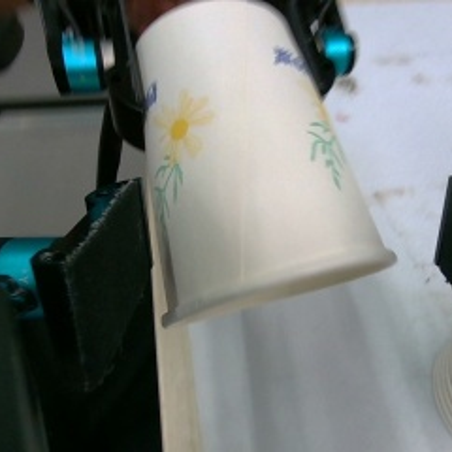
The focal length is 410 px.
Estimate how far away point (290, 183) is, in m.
0.095
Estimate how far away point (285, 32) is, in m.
0.120
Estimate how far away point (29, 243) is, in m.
0.084
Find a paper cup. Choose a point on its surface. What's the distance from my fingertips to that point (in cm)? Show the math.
Where the fingertips would meet: at (293, 249), depth ≈ 11.2 cm
Paper cup: at (268, 234), depth ≈ 8.9 cm
Ahead = object depth - fingertip depth = 8.9 - 11.2 = -2.3 cm
Right of the fingertips ≈ -0.7 cm
Down from the fingertips ≈ -0.5 cm
Total distance = √(ahead² + right² + down²) = √((-2.3)² + (-0.7)² + (-0.5)²) = 2.5 cm
